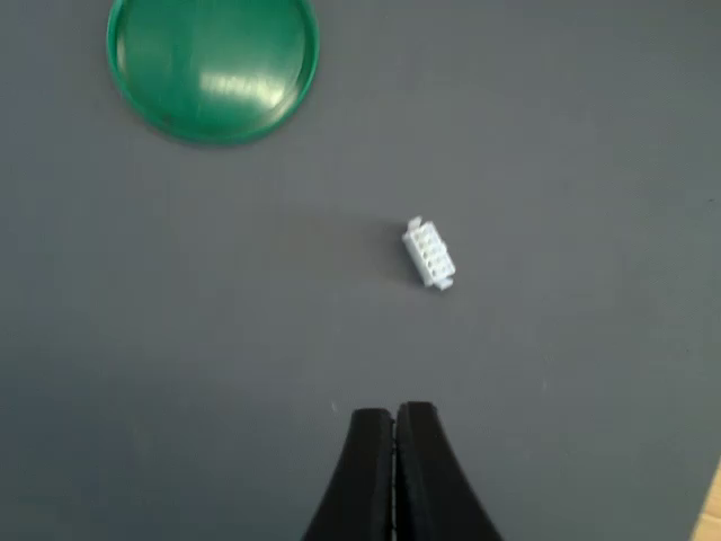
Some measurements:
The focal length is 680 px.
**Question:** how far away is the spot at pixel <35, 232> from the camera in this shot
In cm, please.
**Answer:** Its depth is about 29.4 centimetres.

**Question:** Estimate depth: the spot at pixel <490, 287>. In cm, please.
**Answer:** 30.0 centimetres from the camera.

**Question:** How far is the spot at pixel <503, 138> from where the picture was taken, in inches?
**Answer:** About 11.9 inches from the camera.

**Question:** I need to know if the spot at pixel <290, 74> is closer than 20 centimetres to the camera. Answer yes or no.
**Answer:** No.

